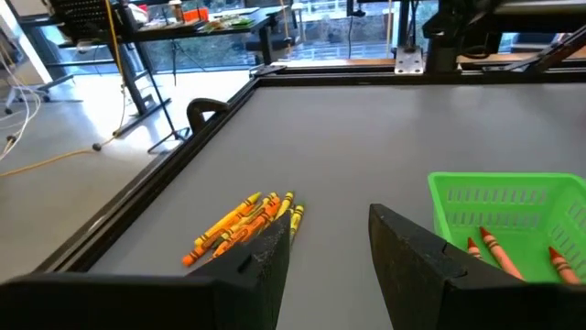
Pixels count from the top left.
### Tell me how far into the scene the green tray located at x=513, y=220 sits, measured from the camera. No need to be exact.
Around 26 centimeters.

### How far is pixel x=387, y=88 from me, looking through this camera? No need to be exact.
Roughly 55 centimeters from the viewpoint.

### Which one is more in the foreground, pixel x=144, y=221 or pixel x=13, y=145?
That's pixel x=144, y=221.

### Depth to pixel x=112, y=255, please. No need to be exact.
About 30 centimeters from the camera.

